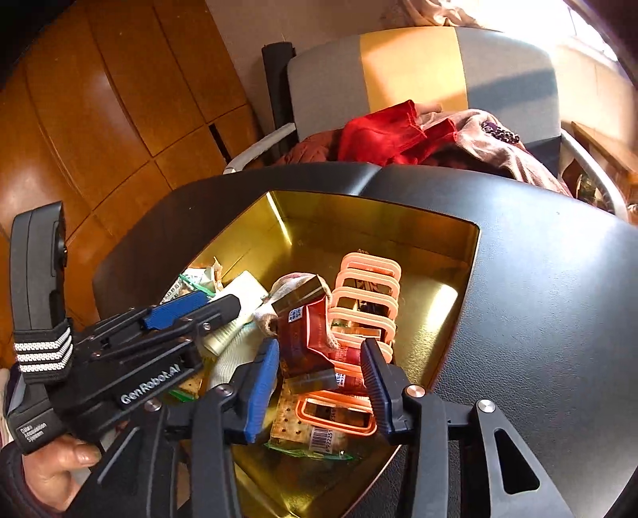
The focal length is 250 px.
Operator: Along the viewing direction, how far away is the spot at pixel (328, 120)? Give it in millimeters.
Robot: approx. 887 mm
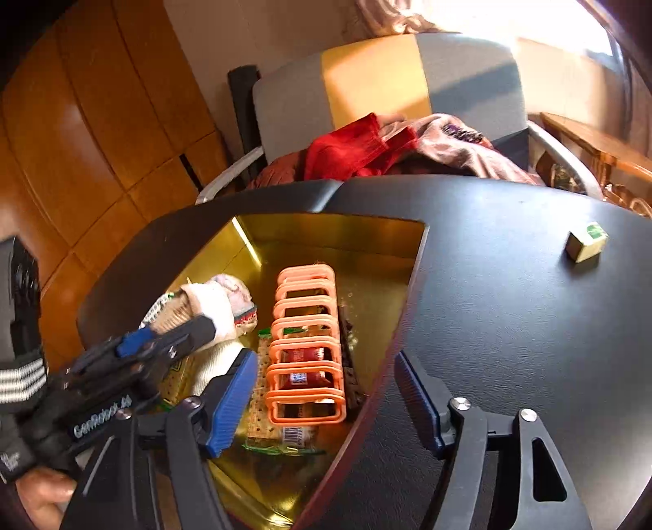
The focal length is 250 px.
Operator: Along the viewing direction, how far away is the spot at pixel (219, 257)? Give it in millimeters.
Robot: approx. 337 mm
